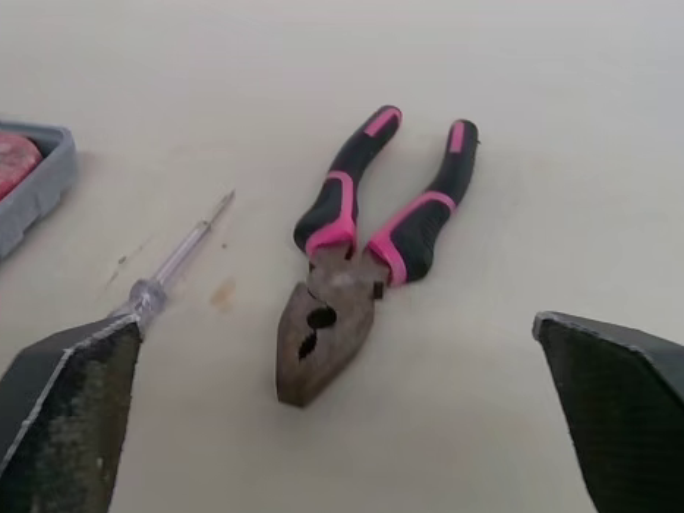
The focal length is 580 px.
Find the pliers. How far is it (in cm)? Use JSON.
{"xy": [327, 320], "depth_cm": 17.5}
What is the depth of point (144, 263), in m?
0.207
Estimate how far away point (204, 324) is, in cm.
18.3
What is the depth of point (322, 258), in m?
0.192
